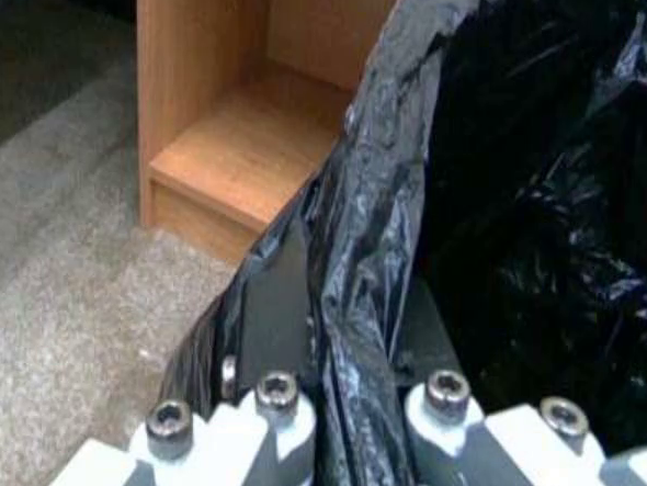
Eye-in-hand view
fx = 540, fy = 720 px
In the comparison between the black liner at [366, 334] and pixel [612, 7], the closer to the camera is the black liner at [366, 334].
Measured in 3D, the distance from pixel [465, 104] to the black liner at [366, 334] is 3.3 inches.
Measured from the camera, pixel [203, 120] sits behind pixel [413, 305] by 20.7 inches.
Pixel [465, 104] lies at roughly 6.5 inches from the camera.
The camera is separated from pixel [619, 147] by 7.7 inches.
Looking at pixel [66, 171] and pixel [440, 354], what sits nearer the lens is pixel [440, 354].
Pixel [203, 120] and pixel [413, 305] are 22.2 inches apart.
